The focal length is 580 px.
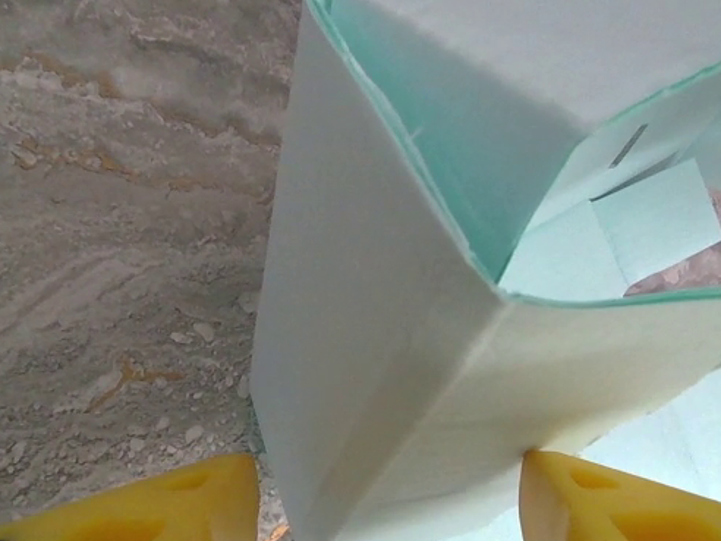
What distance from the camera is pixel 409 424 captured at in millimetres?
70

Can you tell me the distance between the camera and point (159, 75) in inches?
5.77

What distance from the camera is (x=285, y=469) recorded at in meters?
0.119

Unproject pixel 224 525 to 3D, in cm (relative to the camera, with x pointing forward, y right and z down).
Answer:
(7.7, -1.8, 3.4)

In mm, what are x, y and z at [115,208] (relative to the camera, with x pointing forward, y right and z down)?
(136, -57, -14)

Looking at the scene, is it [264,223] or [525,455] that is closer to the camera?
[525,455]

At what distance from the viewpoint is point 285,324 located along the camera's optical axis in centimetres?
10.1

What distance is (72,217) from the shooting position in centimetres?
13.1

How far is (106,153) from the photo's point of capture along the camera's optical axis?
0.137 m

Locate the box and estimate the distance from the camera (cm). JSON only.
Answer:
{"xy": [387, 286], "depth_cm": 6.6}

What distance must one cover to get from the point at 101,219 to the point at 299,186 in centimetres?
7.3

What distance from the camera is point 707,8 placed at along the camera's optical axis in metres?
0.076

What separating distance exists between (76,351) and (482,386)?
9.9cm

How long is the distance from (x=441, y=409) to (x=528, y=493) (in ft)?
0.107

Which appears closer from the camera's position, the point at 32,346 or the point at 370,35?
the point at 370,35

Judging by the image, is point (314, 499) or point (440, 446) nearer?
point (440, 446)

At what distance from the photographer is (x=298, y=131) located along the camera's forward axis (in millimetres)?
79
